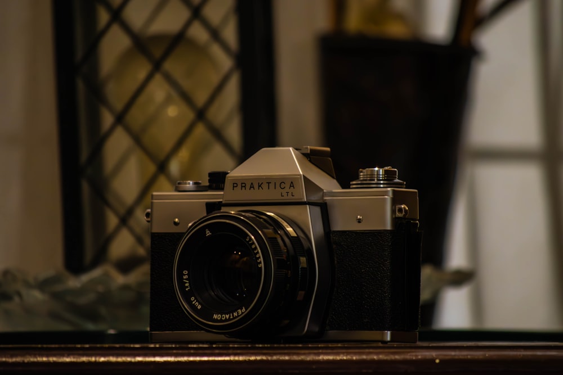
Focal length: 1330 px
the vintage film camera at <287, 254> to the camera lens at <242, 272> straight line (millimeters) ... 32
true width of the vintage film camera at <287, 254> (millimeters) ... 136
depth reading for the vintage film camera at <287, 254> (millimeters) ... 640
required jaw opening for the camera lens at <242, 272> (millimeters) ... 62
